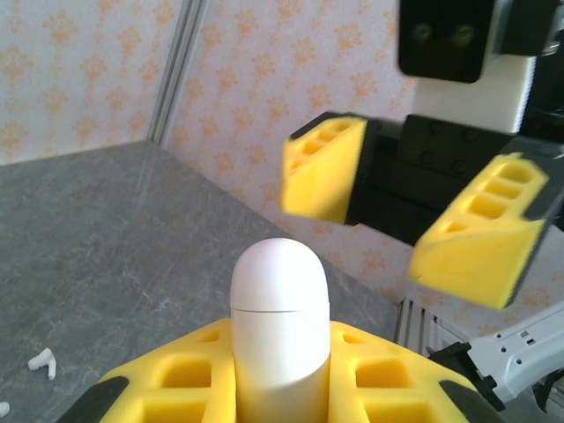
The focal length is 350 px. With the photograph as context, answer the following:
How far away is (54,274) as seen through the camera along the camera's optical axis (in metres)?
0.448

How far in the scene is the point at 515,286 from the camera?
0.369 feet

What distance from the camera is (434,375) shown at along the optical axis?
0.210 ft

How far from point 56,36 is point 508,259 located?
69.3 cm

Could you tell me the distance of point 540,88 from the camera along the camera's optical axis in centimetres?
19.5

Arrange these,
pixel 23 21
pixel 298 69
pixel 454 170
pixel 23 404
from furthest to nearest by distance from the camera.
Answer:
pixel 298 69
pixel 23 21
pixel 23 404
pixel 454 170

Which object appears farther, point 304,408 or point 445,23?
point 445,23

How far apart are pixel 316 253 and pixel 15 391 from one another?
0.570m

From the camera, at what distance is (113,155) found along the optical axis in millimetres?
734

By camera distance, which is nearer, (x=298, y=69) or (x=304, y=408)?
(x=304, y=408)

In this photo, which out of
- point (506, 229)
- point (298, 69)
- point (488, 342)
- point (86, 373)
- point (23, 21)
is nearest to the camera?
point (506, 229)

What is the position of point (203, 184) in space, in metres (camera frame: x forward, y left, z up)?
(0.793, 0.170, 0.063)

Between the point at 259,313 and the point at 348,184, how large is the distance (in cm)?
12.6

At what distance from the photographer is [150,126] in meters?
0.874

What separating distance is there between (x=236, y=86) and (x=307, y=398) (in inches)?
31.11

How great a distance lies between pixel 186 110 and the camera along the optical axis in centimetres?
85.4

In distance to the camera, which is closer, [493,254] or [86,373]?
[493,254]

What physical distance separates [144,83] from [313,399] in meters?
0.843

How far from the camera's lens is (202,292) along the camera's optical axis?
20.96 inches

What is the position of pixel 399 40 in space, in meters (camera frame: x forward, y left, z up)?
(0.162, -0.057, 0.081)

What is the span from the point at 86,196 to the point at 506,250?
0.631m

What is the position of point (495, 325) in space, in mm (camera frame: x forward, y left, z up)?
(706, -448, -233)

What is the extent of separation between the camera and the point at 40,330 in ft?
1.261
